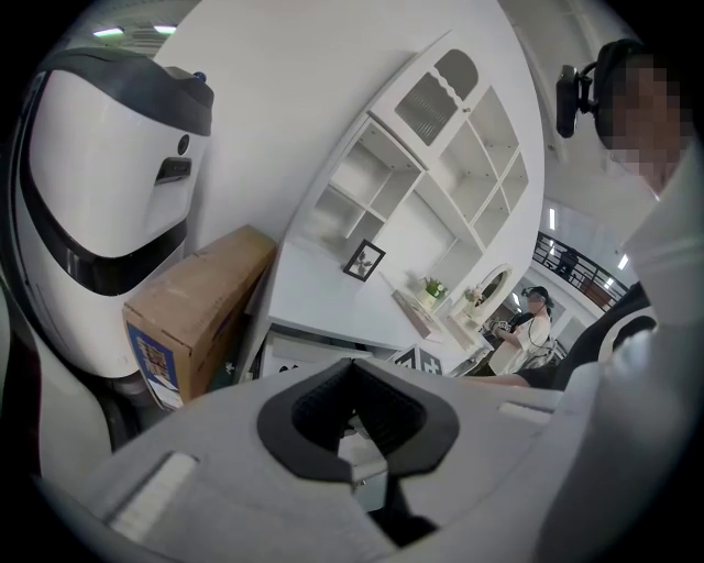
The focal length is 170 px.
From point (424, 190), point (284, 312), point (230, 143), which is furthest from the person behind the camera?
point (424, 190)

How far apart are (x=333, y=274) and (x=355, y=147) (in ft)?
1.96

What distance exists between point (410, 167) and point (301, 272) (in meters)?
0.58

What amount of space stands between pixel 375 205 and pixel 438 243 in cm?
58.9

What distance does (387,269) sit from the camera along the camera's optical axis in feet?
3.48

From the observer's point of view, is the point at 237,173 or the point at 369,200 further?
the point at 369,200

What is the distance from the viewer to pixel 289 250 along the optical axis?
526 millimetres

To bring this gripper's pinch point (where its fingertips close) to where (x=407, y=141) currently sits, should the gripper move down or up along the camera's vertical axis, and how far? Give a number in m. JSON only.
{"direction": "up", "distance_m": 0.528}

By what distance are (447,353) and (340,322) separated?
591 millimetres

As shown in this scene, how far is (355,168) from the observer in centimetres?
69.9

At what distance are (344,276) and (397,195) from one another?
39.7cm

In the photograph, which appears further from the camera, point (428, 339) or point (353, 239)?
point (353, 239)

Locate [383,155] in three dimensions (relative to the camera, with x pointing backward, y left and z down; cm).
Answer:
(-61.9, -13.4, -54.1)

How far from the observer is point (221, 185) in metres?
0.56

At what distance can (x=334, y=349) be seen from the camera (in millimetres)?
460

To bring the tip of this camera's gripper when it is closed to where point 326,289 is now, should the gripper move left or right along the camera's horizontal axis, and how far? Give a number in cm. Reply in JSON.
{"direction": "left", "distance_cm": 8.3}

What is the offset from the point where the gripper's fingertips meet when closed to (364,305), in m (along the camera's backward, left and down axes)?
(-0.419, -0.031, 0.030)

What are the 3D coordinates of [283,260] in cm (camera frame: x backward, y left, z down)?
(-44.7, 19.7, -5.5)

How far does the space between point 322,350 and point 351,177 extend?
2.441 feet

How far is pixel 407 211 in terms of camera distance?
877 millimetres

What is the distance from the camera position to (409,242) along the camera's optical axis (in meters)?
1.00

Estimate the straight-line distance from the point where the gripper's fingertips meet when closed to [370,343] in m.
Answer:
0.30

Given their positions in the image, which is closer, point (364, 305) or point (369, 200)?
point (364, 305)

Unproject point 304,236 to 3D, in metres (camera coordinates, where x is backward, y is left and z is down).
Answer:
(-0.724, 0.220, -0.193)

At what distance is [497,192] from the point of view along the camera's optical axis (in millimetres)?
713

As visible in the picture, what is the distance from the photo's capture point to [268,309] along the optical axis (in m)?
0.27

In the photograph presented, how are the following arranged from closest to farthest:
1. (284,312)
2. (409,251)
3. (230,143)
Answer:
(284,312), (230,143), (409,251)
